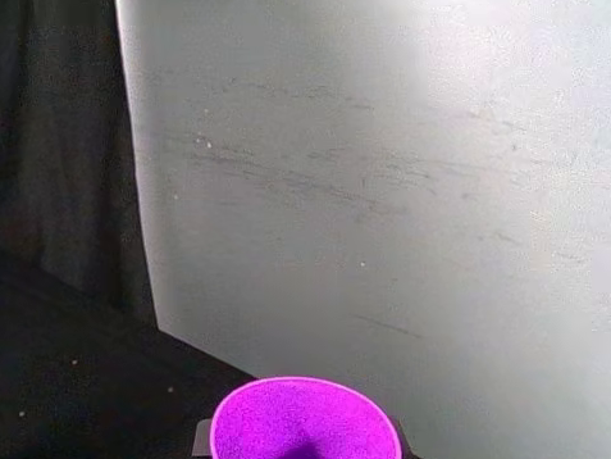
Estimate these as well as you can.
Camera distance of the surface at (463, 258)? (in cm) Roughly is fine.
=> About 71 centimetres.
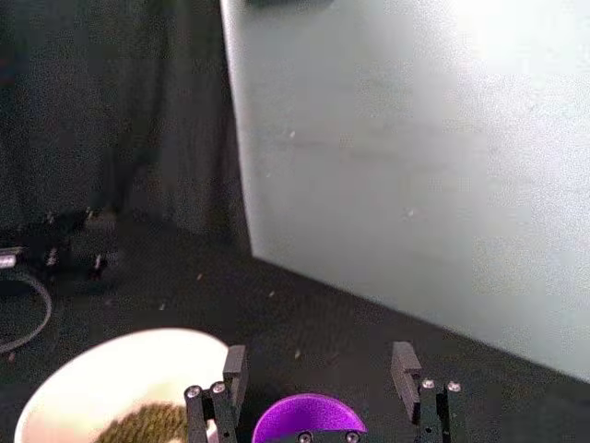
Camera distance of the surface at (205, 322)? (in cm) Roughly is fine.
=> About 45 centimetres.
